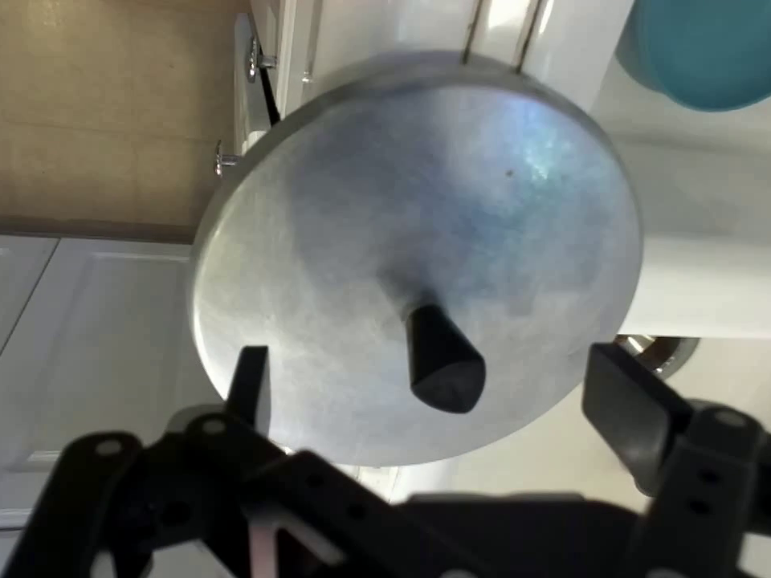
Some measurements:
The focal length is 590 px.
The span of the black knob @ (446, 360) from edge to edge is 2.1 cm.
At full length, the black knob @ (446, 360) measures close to 3.2 cm.
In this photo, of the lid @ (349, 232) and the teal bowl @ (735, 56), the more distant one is the teal bowl.
